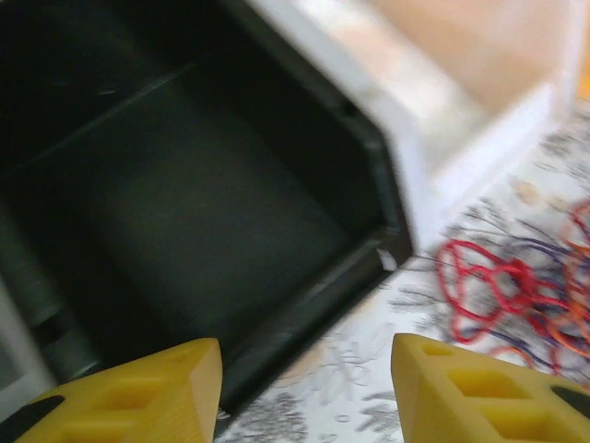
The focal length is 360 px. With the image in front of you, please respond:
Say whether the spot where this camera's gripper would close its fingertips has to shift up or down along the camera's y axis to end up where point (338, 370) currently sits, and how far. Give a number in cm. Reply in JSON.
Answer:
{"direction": "down", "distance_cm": 3.7}

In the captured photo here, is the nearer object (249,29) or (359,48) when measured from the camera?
(249,29)

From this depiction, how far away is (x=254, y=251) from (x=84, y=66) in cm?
12.1

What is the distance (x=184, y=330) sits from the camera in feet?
0.560

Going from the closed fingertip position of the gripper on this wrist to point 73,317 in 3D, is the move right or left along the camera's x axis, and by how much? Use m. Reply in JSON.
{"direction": "left", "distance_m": 0.066}

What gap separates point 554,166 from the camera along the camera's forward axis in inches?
8.34

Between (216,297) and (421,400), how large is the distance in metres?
0.123

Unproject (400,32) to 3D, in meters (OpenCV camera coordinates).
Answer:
(0.066, -0.122, 0.230)

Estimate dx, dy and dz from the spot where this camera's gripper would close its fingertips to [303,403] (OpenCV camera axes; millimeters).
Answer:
(1, 51, 74)

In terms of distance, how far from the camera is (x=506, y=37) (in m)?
0.182

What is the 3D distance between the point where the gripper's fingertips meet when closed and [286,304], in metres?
0.046

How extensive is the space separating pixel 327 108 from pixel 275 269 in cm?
8.8

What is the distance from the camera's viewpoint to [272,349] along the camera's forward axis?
5.42 inches

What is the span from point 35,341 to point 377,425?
0.469 ft

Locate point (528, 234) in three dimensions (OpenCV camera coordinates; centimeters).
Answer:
(12.8, 0.7, 19.8)

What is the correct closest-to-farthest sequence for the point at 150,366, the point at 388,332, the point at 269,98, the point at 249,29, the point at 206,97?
the point at 150,366
the point at 249,29
the point at 269,98
the point at 388,332
the point at 206,97

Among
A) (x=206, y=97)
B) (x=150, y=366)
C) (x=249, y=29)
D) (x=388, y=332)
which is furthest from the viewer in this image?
(x=206, y=97)

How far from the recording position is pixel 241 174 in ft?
0.642

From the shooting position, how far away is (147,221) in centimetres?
18.6

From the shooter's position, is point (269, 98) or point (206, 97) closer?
point (269, 98)

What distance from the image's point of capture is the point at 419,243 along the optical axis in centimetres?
15.7

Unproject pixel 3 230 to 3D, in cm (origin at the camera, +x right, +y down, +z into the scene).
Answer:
(-8.7, 0.2, 10.5)

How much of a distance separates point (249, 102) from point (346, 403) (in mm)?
153

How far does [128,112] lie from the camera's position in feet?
0.667

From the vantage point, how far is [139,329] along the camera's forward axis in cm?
14.4

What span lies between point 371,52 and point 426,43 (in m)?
0.034

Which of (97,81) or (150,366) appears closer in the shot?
(150,366)
